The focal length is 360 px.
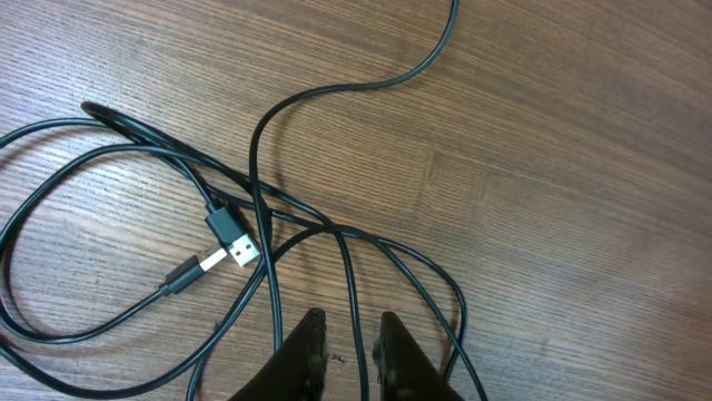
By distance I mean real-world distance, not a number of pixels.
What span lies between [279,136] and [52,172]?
105 millimetres

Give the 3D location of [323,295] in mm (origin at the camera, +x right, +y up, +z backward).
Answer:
(-18, -49, -190)

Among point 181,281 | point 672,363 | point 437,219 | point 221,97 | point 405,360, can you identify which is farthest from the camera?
point 672,363

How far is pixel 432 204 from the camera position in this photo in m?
0.210

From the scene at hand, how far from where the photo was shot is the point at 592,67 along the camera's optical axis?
0.248 m

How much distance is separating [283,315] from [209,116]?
108 millimetres

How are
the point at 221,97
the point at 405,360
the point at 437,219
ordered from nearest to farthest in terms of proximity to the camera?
1. the point at 405,360
2. the point at 221,97
3. the point at 437,219

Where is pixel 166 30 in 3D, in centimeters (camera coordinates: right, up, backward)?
(-9.7, 8.7, -18.2)

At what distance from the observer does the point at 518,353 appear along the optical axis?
0.215m

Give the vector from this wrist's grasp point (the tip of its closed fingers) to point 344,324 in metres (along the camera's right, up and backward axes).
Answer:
(-0.006, -0.032, -0.096)

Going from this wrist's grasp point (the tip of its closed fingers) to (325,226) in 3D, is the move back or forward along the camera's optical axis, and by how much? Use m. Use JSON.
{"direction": "forward", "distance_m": 0.096}

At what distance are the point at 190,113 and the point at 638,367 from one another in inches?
12.43

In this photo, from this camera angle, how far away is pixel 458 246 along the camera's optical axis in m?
0.212

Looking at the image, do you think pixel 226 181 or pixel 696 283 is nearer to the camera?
pixel 226 181

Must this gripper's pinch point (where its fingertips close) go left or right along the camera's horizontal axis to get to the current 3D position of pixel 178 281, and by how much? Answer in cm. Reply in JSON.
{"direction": "left", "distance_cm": 8.1}

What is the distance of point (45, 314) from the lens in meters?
0.159

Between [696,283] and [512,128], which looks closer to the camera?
[512,128]

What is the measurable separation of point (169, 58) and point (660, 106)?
326 mm

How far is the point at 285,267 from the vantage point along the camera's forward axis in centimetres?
18.7

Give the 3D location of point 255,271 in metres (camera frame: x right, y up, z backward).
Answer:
(-0.049, -0.034, -0.175)

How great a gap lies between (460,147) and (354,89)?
72 mm

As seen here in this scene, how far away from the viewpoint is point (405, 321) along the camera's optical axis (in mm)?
200

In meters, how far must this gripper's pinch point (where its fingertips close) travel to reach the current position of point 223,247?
0.105

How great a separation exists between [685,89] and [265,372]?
13.92 inches

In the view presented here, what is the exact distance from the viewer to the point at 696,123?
26.8 centimetres

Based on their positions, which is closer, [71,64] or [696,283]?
[71,64]

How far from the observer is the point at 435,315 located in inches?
7.97
